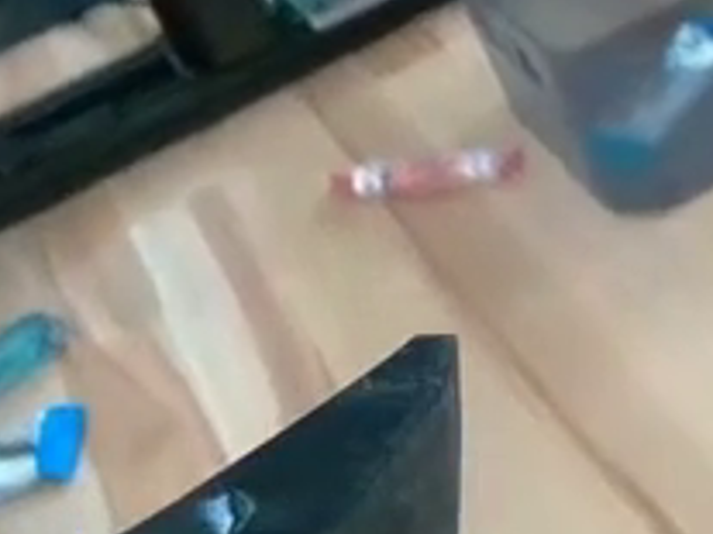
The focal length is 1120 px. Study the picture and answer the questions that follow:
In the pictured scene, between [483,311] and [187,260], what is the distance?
144 mm

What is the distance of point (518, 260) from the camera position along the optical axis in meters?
0.422

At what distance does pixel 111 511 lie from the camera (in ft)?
1.333

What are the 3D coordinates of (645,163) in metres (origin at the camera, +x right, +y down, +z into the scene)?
(0.104, -0.037, 0.396)

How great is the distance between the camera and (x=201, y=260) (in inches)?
19.38

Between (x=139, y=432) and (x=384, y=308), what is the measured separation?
0.312 ft

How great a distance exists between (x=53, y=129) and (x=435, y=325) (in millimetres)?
254

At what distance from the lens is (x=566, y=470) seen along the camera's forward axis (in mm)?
345

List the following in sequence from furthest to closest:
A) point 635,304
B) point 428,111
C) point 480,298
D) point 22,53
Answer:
point 22,53
point 428,111
point 480,298
point 635,304

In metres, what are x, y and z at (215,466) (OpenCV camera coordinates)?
(-0.045, 0.067, 0.404)

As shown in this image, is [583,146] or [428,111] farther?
[428,111]

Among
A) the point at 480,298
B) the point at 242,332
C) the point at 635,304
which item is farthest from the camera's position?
the point at 242,332

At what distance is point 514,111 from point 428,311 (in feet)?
0.381

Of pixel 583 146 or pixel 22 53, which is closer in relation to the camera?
pixel 583 146

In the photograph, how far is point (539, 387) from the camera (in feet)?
1.225

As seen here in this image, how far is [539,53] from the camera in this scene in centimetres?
38.7

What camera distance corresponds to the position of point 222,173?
536mm

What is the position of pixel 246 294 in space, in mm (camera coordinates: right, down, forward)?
(-40, 10, 466)

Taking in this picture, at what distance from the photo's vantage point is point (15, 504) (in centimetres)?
42.7

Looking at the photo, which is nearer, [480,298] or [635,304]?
[635,304]

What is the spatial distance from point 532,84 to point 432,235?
7.2cm

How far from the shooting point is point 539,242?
424 mm

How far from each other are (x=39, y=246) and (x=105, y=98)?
0.285ft
